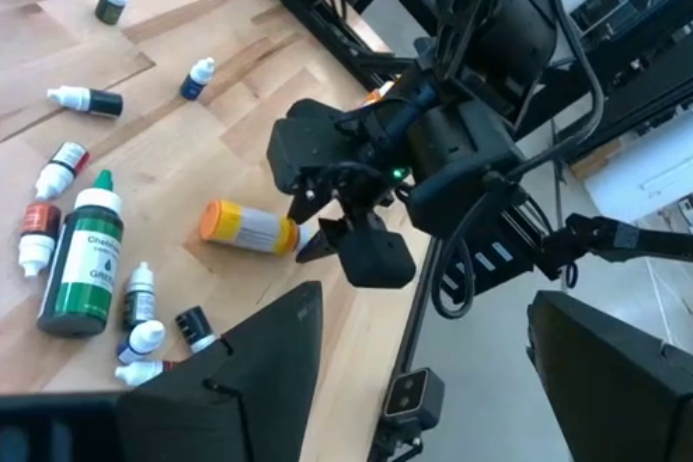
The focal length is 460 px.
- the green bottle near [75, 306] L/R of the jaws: Left.
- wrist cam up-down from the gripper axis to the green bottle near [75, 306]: Down: 3.0 in.
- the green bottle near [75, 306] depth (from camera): 10.2 in.
